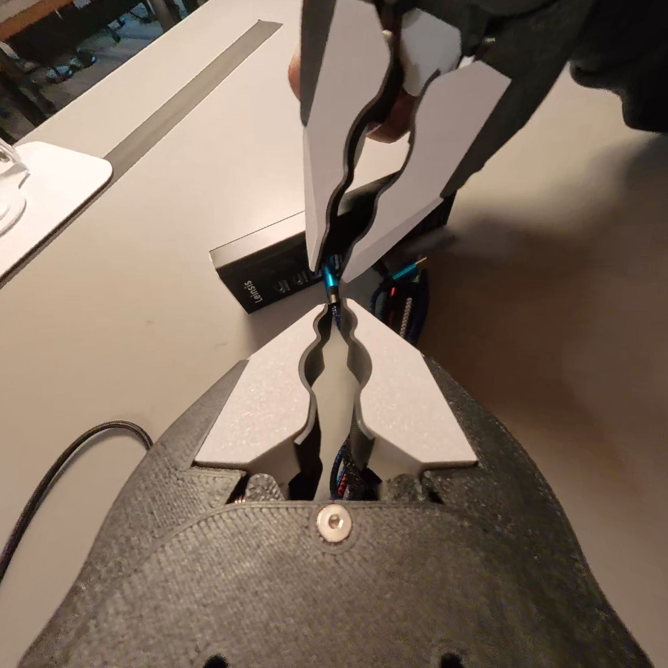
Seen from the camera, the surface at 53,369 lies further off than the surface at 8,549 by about five centimetres.
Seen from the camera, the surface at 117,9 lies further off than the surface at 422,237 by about one hundred three centimetres.
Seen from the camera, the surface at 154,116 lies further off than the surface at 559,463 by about nineteen centimetres.
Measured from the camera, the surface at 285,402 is eight centimetres away.
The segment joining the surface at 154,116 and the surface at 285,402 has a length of forty-three centimetres.
